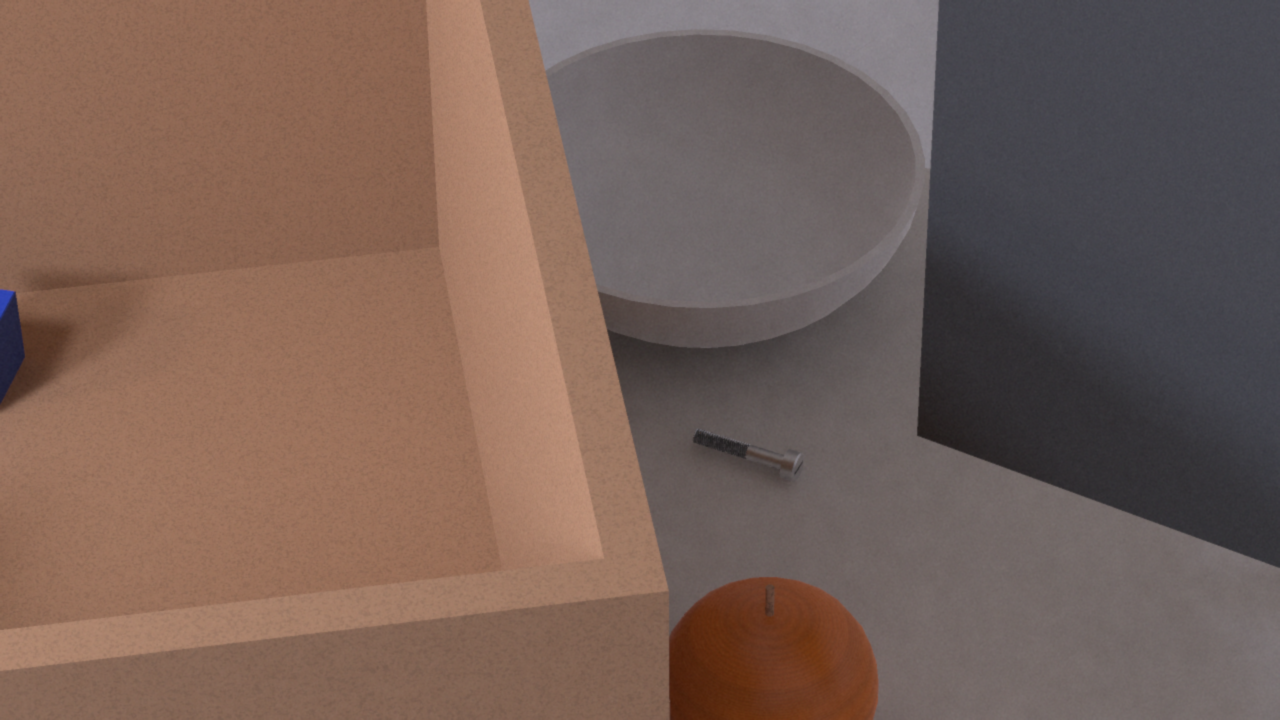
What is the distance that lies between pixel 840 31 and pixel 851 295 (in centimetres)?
136.8

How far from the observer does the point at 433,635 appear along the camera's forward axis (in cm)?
91.0

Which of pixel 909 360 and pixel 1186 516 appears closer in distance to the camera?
pixel 1186 516

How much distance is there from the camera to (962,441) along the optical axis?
3.646 ft

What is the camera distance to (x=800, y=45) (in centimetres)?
135.2

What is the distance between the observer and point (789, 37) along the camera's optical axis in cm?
263.0

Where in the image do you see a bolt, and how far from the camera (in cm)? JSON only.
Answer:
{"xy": [754, 453], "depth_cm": 126.0}

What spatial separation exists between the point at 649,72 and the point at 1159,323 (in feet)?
1.15

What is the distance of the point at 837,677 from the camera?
1130 mm

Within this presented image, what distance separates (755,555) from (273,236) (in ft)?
0.68

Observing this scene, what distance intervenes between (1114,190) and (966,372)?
8.7 cm

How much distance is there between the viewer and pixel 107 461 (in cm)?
126.5

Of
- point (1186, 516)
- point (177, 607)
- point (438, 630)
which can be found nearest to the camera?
point (438, 630)

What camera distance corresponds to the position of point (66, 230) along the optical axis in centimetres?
131.2

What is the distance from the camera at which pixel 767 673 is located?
3.690 ft

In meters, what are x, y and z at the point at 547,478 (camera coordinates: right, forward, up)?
(-0.024, 1.040, -0.030)

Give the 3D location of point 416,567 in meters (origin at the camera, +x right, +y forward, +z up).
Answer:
(-0.068, 1.228, -0.063)

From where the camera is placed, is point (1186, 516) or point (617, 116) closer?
point (1186, 516)
